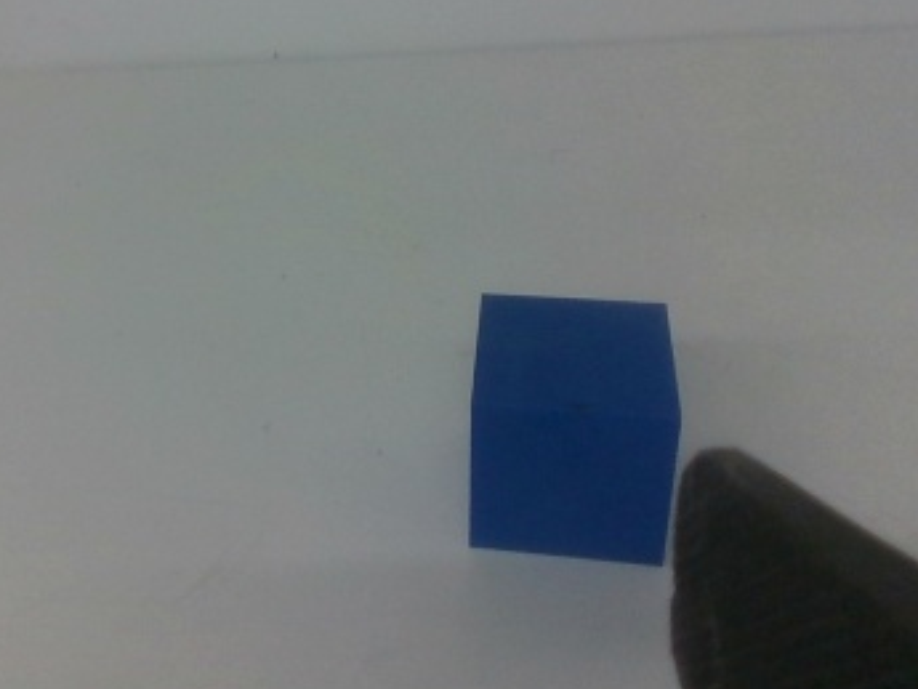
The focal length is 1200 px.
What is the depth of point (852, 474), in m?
0.34
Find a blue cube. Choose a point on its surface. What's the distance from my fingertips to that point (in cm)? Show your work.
Where the fingertips would meet: at (321, 558), depth ≈ 11.9 cm
Blue cube: at (576, 426), depth ≈ 30.2 cm
Forward = object depth - fingertip depth = 30.2 - 11.9 = 18.3 cm
Right of the fingertips ≈ 7.0 cm
Down from the fingertips ≈ 1.5 cm
Straight-line distance = √(forward² + right² + down²) = √(18.3² + 7.0² + 1.5²) = 19.7 cm
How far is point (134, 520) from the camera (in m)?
0.36
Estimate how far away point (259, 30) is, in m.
0.63
